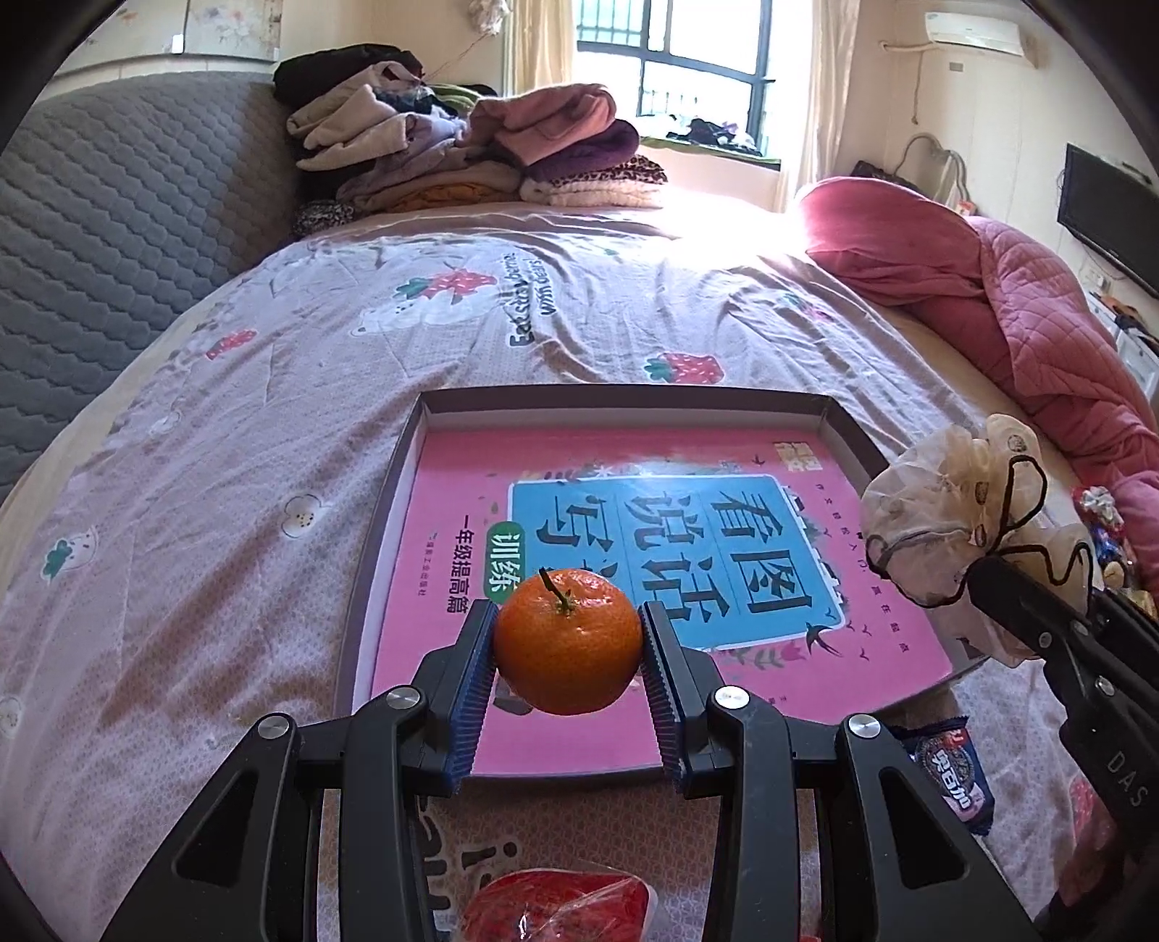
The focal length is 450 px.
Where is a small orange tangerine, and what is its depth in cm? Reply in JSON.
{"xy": [567, 642], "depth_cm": 9.8}
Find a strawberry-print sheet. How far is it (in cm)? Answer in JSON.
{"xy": [218, 472], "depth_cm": 24.5}
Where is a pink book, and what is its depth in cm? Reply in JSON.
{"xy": [423, 616], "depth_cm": 19.3}
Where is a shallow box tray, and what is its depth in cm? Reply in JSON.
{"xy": [392, 479], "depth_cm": 22.3}
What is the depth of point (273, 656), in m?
0.168
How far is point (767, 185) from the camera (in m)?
2.130
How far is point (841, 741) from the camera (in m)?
0.063
